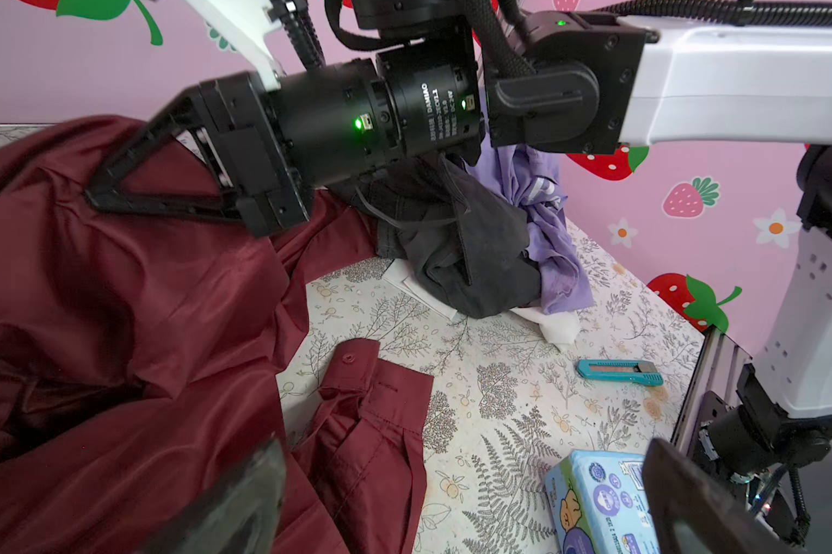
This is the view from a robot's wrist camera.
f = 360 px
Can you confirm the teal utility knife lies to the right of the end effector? yep
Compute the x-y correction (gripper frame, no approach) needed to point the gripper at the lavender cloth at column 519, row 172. right by 7.2 centimetres, then down by 4.4 centimetres
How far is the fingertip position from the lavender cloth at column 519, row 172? 40.7 centimetres
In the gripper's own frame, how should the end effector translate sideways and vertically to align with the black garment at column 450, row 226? left by 1.5 centimetres, then down by 7.9 centimetres
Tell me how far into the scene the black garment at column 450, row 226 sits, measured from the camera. 41.2 centimetres
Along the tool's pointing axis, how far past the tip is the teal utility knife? 29.0 centimetres
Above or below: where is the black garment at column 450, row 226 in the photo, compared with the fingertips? above
